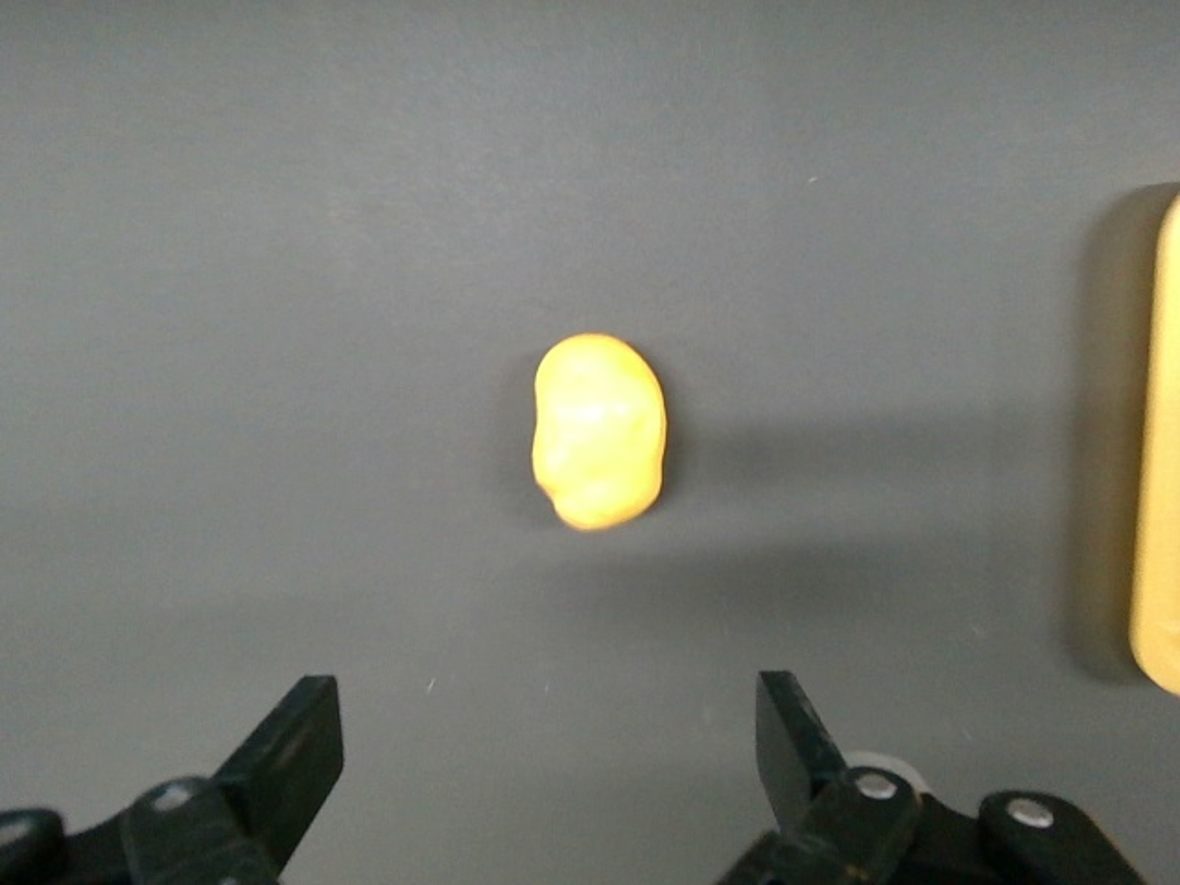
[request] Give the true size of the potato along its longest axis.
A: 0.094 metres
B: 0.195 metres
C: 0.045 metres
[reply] A
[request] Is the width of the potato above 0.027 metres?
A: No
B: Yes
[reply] B
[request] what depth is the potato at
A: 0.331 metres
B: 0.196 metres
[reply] A
